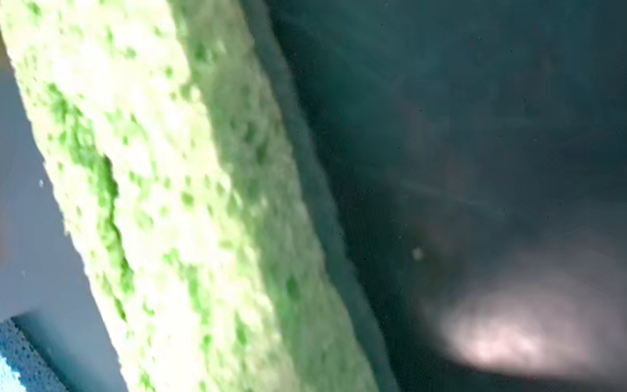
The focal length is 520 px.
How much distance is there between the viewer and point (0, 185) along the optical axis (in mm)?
233

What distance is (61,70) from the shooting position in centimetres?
10.9

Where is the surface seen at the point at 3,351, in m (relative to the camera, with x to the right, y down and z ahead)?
(-0.169, 0.079, 0.265)

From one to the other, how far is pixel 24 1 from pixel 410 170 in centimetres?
9.1

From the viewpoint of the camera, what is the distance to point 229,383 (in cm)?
8.8

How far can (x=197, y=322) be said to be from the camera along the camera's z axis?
0.300ft

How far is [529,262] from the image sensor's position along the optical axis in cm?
6.9

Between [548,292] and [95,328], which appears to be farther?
[95,328]

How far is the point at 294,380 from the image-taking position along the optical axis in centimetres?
7.6

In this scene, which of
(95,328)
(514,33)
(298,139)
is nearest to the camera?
(514,33)

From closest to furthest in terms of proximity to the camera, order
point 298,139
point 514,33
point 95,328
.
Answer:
point 514,33 → point 298,139 → point 95,328

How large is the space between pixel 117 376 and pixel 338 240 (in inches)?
5.35

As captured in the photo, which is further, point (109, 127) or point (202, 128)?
point (109, 127)

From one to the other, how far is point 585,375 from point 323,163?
0.05 metres

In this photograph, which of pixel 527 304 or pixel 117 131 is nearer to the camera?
pixel 527 304

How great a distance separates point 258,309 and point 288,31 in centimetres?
4.2

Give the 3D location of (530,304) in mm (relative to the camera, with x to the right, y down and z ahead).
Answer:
(28, 14, 70)

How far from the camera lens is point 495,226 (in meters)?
0.07

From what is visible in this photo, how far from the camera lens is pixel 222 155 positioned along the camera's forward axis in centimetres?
7.7

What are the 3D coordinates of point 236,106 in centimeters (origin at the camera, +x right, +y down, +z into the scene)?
(-1.2, -1.2, 8.0)

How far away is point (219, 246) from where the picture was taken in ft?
0.27
